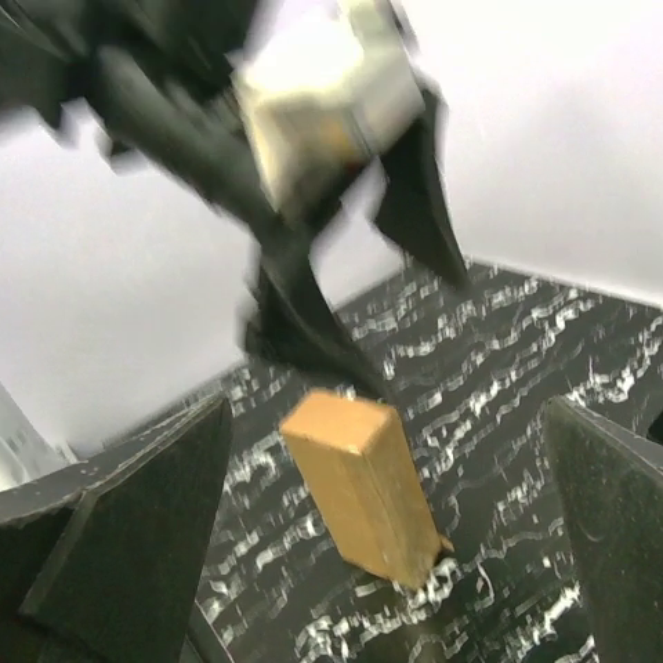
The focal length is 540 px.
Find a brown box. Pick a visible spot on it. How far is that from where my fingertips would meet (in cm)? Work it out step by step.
Where the fingertips would meet: at (385, 408), depth ≈ 14.9 cm
Brown box: at (348, 445), depth ≈ 41.0 cm
Ahead = object depth − fingertip depth = 41.0 − 14.9 = 26.1 cm
Right of the fingertips ≈ -3.1 cm
Down from the fingertips ≈ 6.2 cm
Total distance = √(ahead² + right² + down²) = √(26.1² + (-3.1)² + 6.2²) = 27.0 cm
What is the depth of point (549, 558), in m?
0.50
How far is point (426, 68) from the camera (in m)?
0.90
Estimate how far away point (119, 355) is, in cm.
84.0
